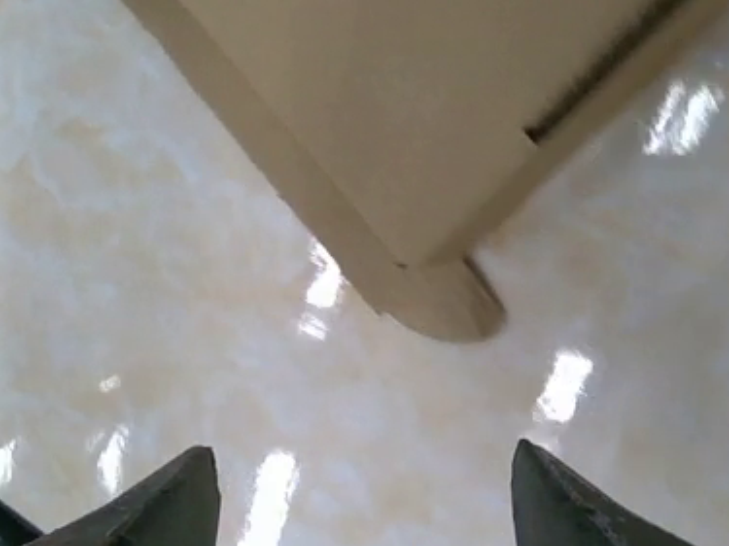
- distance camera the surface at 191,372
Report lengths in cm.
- 26.4 centimetres.
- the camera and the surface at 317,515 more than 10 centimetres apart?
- Yep.
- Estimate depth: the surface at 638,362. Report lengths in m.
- 0.186 metres.
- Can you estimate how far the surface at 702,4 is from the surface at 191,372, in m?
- 0.191 metres.
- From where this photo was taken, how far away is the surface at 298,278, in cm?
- 23.3 centimetres.
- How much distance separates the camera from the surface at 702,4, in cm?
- 14.2 centimetres.
